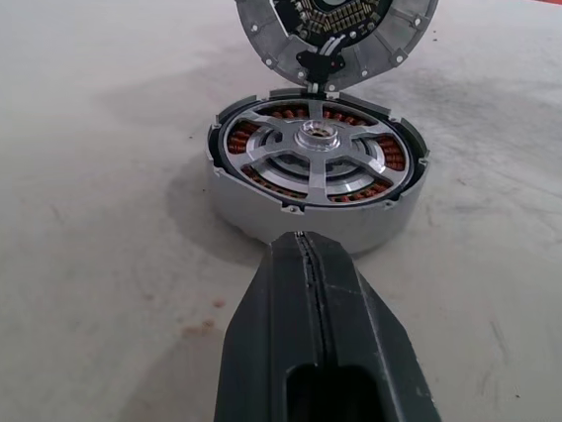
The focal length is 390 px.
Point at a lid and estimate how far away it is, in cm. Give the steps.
Location: (329, 31)
Edge pixels: (245, 32), (423, 32)
Apparent size = 423 - 245 = 178 px
Real size ≈ 7.6 cm
Distance from the camera = focal length * real size / apparent size = 390 * 7.6 / 178 = 16.7 cm
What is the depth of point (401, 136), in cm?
17.4
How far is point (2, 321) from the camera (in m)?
0.12
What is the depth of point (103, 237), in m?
0.14
